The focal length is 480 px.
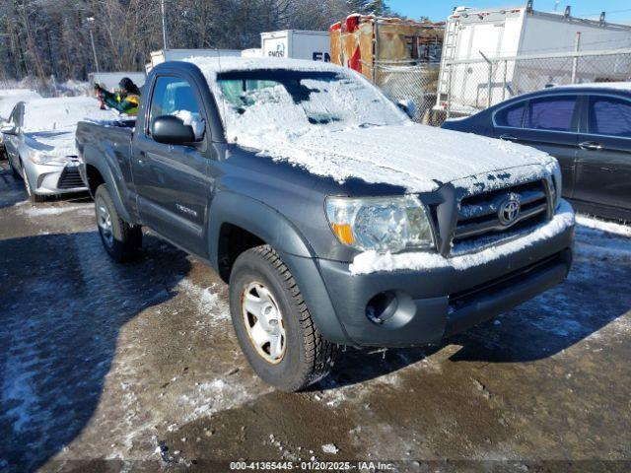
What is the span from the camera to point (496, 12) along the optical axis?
11.0 m

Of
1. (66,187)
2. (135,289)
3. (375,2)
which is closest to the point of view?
(135,289)

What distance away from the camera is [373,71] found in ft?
42.9

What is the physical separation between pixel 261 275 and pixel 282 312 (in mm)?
235

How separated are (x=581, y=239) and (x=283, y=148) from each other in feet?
12.7

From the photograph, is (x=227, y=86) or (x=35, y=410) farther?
(x=227, y=86)

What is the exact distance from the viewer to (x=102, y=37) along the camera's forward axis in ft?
188

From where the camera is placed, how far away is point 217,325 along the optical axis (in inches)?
141

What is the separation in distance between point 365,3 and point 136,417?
77.8 meters

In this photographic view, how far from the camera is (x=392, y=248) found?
7.25 ft

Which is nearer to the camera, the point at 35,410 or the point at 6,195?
the point at 35,410

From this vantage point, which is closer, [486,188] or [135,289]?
[486,188]

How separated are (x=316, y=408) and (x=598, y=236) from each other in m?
4.16

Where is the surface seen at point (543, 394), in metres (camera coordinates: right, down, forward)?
(1.31, 0.90, 2.75)

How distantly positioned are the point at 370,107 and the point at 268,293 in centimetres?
192

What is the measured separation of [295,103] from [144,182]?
140cm

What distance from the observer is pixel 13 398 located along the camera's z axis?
2768 mm

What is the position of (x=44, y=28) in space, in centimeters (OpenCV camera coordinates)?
(-3450, -2659, 6122)

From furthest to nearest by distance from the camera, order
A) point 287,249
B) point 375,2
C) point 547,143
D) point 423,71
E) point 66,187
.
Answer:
point 375,2, point 423,71, point 66,187, point 547,143, point 287,249

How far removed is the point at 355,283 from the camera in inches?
84.0

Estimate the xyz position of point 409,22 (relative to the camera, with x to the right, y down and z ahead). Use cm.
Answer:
(275, -626, 1401)

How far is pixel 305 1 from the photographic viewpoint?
58.5m

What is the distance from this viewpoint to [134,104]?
27.8ft
